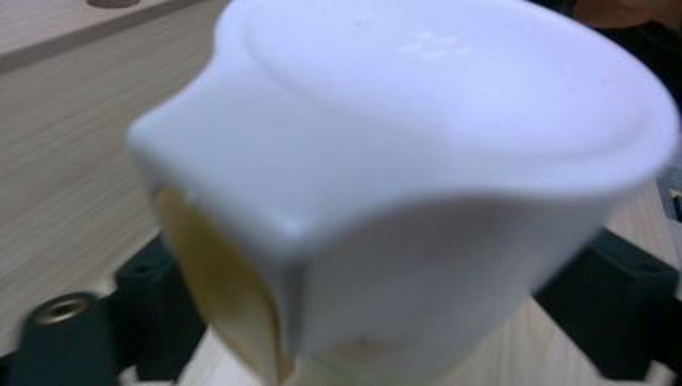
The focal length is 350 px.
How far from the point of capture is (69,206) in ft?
0.715
